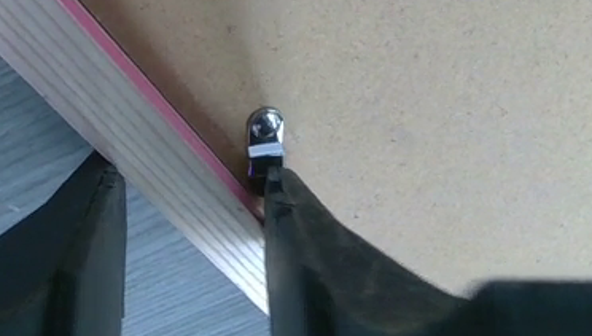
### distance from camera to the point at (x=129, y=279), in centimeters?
I'd estimate 17.8 cm.

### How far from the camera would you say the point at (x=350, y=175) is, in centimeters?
That's 17.3 cm.

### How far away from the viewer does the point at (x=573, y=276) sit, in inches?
I'd say 8.8 in.

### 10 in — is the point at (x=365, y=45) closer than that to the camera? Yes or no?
yes

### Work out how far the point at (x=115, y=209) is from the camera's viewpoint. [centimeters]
Around 12.5 cm.

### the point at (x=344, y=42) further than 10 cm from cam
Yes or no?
yes

